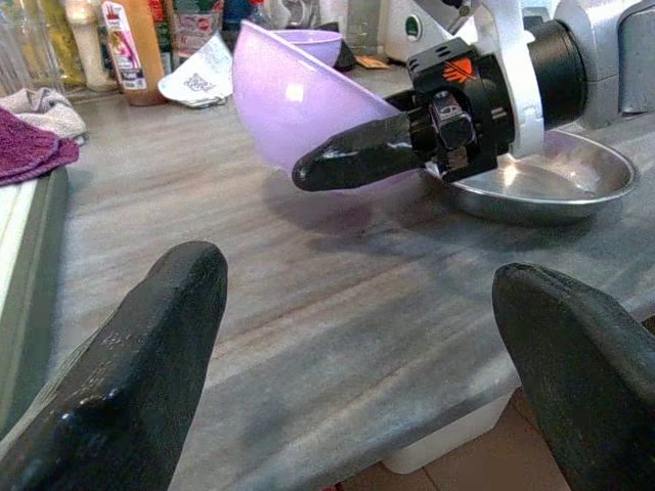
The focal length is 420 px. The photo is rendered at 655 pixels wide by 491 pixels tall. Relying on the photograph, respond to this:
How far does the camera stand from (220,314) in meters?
0.097

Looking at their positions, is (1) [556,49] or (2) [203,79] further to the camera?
(2) [203,79]

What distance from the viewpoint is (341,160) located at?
0.662 ft

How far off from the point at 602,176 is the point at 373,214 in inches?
6.43

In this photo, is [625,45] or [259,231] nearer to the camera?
[625,45]

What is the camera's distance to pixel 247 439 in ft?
0.487

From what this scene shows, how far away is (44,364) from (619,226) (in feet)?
1.071

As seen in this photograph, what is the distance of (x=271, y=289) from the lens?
0.216m

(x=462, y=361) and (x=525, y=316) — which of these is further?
(x=462, y=361)

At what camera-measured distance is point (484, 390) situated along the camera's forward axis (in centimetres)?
17.0

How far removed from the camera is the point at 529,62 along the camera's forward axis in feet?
0.595

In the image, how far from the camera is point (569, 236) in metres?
0.259

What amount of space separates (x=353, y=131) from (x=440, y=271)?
8.9 centimetres

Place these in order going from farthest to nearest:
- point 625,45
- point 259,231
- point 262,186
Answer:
point 262,186 > point 259,231 > point 625,45

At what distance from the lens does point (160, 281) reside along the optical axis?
7.6 centimetres

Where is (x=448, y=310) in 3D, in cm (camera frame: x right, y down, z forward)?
(5.8, 3.2, 20.4)

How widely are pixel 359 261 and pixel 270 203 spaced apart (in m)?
0.093

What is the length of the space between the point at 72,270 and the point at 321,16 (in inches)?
24.11

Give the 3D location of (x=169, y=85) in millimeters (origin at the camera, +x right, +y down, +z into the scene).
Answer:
(-198, -195, 509)

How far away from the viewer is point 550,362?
0.078 metres

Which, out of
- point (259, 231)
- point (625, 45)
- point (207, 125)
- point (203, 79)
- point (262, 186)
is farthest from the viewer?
point (203, 79)

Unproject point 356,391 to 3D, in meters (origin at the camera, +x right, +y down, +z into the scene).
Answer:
(0.010, 0.059, 0.165)
